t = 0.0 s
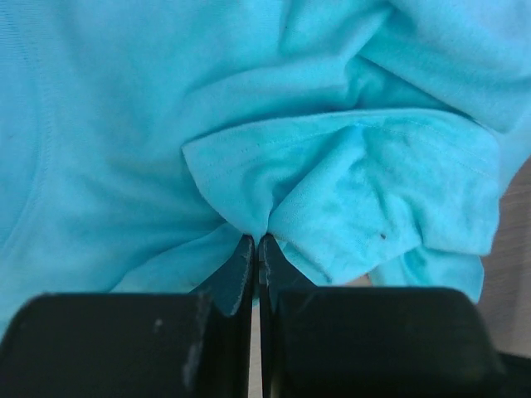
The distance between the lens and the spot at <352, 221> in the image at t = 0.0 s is 6.3 inches.
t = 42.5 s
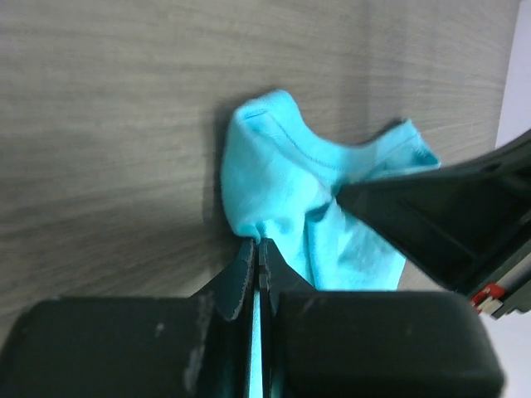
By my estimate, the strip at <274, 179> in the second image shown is 5.7 inches from the camera.
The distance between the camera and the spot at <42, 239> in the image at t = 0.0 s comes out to 6.0 inches.
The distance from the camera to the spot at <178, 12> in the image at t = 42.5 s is 4.6 inches.
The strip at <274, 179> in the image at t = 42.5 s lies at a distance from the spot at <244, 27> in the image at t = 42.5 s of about 2.6 inches.
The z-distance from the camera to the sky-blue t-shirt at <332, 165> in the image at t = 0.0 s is 6.0 inches.
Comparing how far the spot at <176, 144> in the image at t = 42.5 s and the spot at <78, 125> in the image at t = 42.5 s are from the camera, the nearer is the spot at <78, 125> in the image at t = 42.5 s.
